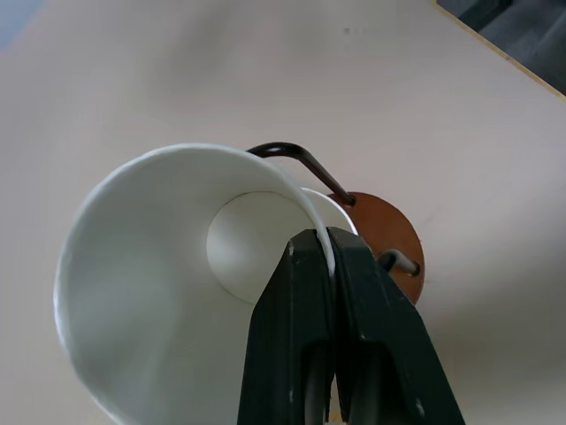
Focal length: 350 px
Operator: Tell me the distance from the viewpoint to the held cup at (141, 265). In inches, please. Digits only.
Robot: 4.3
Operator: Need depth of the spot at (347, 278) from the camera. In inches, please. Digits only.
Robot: 2.7
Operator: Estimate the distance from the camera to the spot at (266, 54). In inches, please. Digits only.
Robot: 12.1
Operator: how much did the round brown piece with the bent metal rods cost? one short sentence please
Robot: can't tell its price from a photo.
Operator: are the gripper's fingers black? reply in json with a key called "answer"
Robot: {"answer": "yes"}
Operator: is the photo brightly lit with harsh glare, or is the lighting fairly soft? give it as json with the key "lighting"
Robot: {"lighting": "fairly soft"}
